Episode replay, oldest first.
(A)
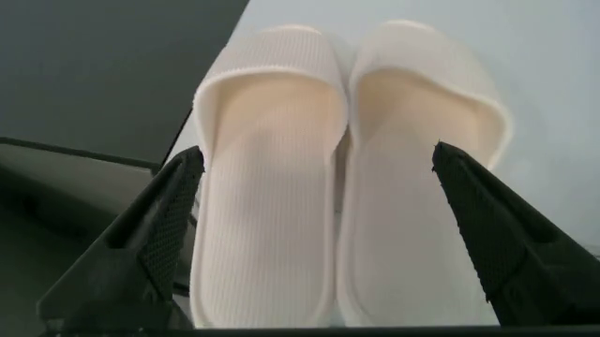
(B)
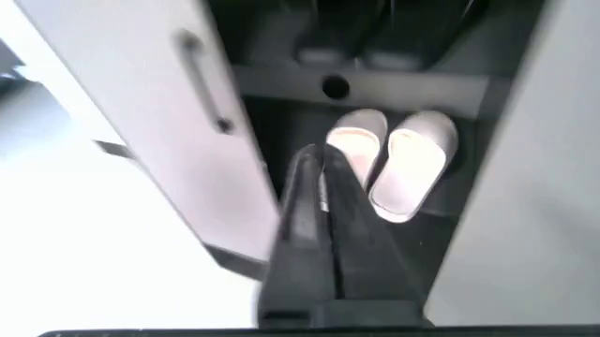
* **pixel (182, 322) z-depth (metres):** 0.66
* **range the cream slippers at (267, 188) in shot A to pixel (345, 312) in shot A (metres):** 0.09
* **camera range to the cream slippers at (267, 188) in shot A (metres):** 0.20
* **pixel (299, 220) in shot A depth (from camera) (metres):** 0.19
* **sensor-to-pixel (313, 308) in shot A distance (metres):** 0.16
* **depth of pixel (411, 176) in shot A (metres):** 0.21
